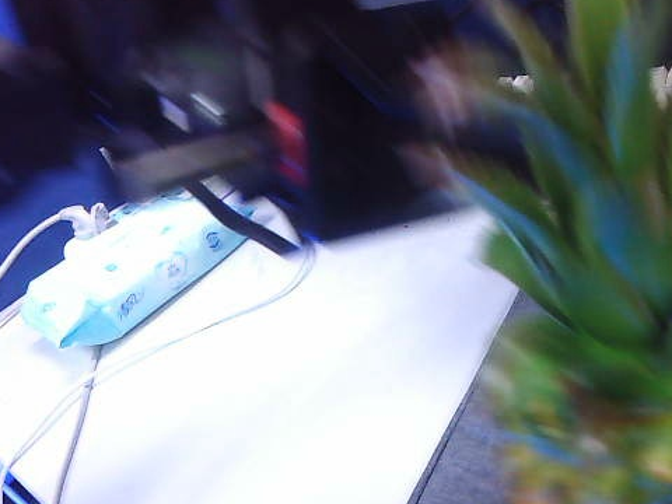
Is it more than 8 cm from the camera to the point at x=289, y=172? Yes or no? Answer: Yes
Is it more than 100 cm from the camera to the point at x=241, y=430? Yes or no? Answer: No
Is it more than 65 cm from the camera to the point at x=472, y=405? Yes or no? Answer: No
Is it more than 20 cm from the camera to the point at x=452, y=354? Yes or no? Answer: Yes
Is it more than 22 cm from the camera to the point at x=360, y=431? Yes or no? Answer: Yes
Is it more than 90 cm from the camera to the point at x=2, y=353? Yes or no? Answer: No
